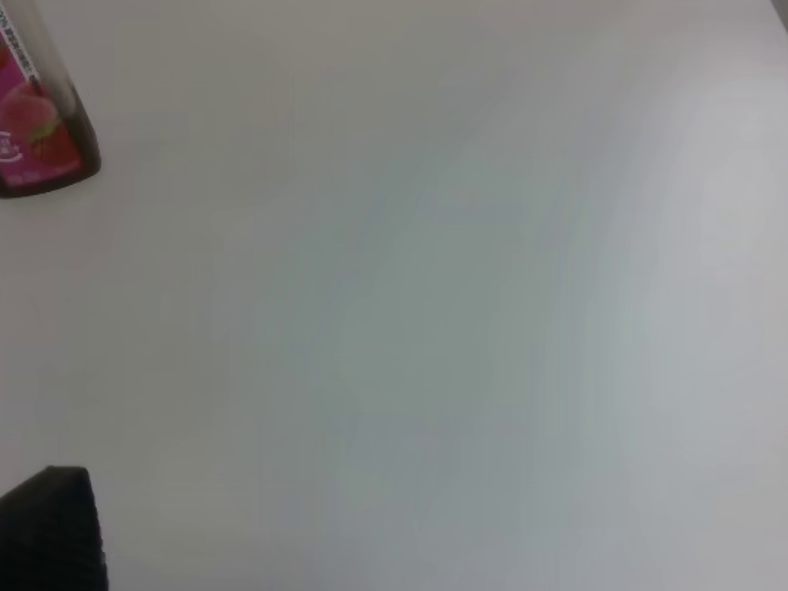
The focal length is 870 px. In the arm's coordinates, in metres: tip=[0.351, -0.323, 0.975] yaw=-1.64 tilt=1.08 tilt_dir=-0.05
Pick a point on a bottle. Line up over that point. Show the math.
Bottle: at (35, 133)
Where the gripper would land: below the picture
Error right in the picture ≈ -0.213 m
Error up in the picture ≈ 0.309 m
Picture right, in the arm's axes = (cos(yaw), sin(yaw)) = (cos(-1.64), sin(-1.64)) = (-0.069, -0.998)
Picture up, in the arm's axes = (-sin(yaw), cos(yaw)) = (0.998, -0.069)
Move = error right × picture right + error up × picture up = -0.213 × (-0.069, -0.998) + 0.309 × (0.998, -0.069) = (0.323, 0.191) m
Goal = tip + move = (0.351, -0.323) + (0.323, 0.191) = (0.674, -0.132) m
Length of the move = √(0.323² + 0.191²) = 0.375 m
Lined up to begin with (within 0.02 m)? 0.375 ≥ 0.02, so no
